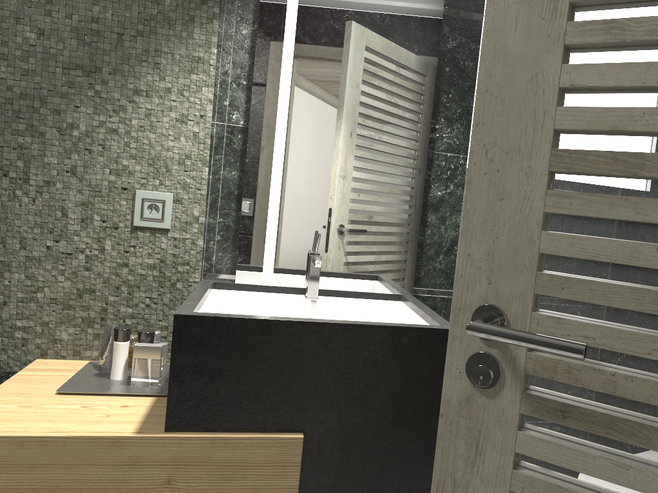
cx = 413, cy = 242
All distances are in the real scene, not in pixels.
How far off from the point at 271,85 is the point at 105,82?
1.84 ft

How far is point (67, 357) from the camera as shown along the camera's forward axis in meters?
2.00

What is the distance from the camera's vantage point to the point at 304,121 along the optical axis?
2.08 metres

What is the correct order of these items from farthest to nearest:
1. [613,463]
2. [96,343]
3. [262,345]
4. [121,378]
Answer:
[96,343]
[121,378]
[262,345]
[613,463]

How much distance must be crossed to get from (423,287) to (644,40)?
1577 mm

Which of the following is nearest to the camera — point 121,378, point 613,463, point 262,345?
point 613,463

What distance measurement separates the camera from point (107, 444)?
4.76 feet

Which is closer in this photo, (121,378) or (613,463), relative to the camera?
(613,463)

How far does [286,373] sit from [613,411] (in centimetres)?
98

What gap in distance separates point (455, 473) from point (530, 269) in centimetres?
38

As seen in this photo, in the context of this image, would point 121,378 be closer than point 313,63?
Yes

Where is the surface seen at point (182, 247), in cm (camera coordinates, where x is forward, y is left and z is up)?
(205, 84, -2)

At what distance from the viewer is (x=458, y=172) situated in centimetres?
229

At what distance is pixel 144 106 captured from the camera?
199 centimetres

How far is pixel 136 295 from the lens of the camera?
6.66 feet

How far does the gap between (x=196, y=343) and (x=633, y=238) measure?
3.80 feet

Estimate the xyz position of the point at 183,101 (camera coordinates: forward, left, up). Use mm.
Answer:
(2016, 824, 505)

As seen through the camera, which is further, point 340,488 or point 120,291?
point 120,291

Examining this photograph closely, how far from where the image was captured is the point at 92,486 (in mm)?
1451

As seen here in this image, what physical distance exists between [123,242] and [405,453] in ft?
4.06

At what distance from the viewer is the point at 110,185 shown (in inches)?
77.9

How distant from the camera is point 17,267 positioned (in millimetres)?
1932

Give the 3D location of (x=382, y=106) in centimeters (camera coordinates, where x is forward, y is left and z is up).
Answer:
(214, 12, 52)
